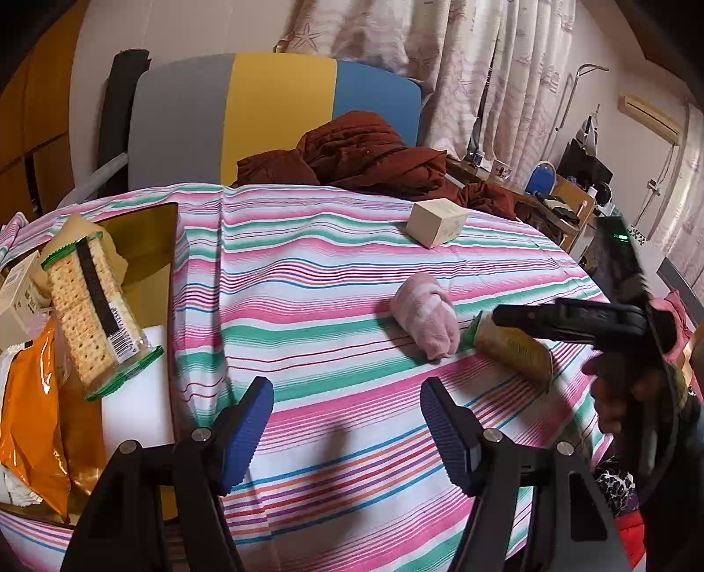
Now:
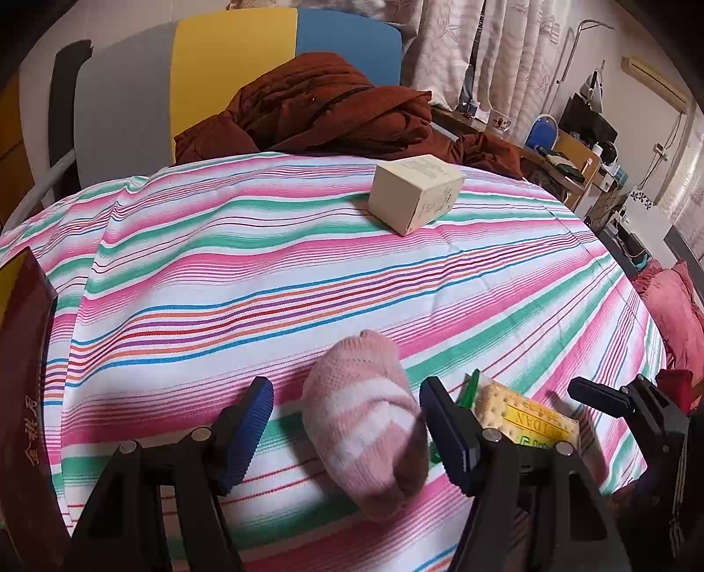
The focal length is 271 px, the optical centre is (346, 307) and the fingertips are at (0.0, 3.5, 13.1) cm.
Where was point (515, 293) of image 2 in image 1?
[501, 287]
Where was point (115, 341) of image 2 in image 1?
[262, 274]
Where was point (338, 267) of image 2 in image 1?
[393, 259]
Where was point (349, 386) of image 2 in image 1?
[422, 284]
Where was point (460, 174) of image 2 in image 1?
[465, 212]
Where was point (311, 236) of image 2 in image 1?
[375, 241]
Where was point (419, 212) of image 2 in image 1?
[439, 234]
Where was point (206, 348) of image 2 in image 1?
[328, 285]
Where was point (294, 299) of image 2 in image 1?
[373, 270]
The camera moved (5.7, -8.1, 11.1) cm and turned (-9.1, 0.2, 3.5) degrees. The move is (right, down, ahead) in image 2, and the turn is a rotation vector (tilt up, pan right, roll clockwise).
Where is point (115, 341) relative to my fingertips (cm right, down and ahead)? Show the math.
In image 1: (262, 274)
Lens distortion: too large to triangulate
Estimated depth ≈ 11.1 cm
Right of the camera ≈ -13.1 cm
Down from the camera ≈ 2.0 cm
Offset = (right, down, depth) − fingertips = (-13.1, 2.0, 11.1) − (0.0, 3.5, 13.1) = (-13.1, -1.5, -2.0) cm
Between the fingers? no
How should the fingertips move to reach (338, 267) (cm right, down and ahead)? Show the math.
In image 1: (393, 259)
Lens distortion: small
Without the rotation = (393, 259) rotated by (9.1, -0.2, -3.5) degrees = (390, 210)
Shift in y = 210 − 267 = -57 px
Pixels from centre = 210 − 307 = -97 px
Depth = (focal length × move down − pixels from centre × move ahead) / shift = (271 × (-8.1) − (-97) × 11.1) / (-57) = (-2195.1 − (-1076.7)) / (-57) = -1118.4 / (-57) = 19.6 cm
Right of the camera = (x − centre x) × depth / focal length = (338 − 346) × 19.6 / 271 = -0.6 cm
Down from the camera = (y − centre y) × depth / focal length = (267 − 307) × 19.6 / 271 = -2.9 cm
Offset = (right, down, depth) − fingertips = (-0.6, -2.9, 19.6) − (0.0, 3.5, 13.1) = (-0.6, -6.4, 6.5) cm
Between the fingers? no
